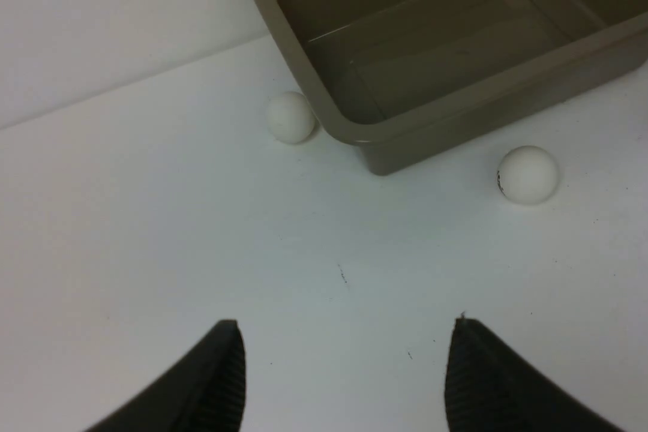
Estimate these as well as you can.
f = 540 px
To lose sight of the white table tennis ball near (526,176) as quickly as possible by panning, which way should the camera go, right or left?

left

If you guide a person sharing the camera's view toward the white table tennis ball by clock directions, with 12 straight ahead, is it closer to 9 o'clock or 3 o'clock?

3 o'clock

